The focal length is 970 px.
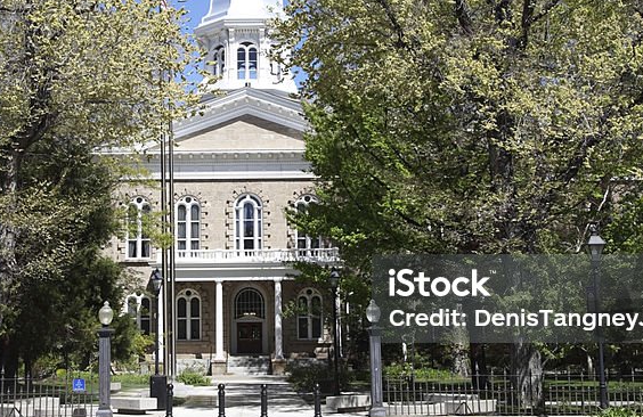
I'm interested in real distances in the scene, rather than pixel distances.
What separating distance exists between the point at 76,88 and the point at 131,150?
15.4 m

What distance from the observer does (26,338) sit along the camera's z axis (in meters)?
30.6

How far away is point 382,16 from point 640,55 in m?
6.27

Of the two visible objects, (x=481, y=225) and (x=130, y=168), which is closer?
(x=481, y=225)

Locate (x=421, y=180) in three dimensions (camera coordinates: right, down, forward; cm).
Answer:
(254, -72, 2520)

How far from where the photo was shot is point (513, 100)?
72.2 feet

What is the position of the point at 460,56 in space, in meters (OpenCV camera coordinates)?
(3.24, -3.58, 23.01)

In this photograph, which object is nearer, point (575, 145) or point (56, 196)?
point (575, 145)

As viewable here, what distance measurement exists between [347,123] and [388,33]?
392cm

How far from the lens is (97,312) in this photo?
33.3m

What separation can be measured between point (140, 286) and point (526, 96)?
2307 centimetres

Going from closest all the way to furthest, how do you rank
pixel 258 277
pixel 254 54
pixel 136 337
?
1. pixel 136 337
2. pixel 258 277
3. pixel 254 54

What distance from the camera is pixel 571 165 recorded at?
23288 millimetres

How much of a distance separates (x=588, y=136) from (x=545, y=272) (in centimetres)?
380

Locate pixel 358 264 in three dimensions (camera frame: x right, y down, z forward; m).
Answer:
(1.11, 1.71, 29.85)

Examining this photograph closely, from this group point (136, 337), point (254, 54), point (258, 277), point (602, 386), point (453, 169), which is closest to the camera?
point (602, 386)

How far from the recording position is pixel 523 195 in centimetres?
2324

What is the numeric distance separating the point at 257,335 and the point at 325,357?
4690 mm

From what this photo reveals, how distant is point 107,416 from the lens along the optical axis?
22.9 meters

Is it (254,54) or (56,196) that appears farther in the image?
(254,54)

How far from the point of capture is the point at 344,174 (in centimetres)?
2842

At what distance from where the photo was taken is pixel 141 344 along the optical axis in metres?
35.8

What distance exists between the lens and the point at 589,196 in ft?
85.5
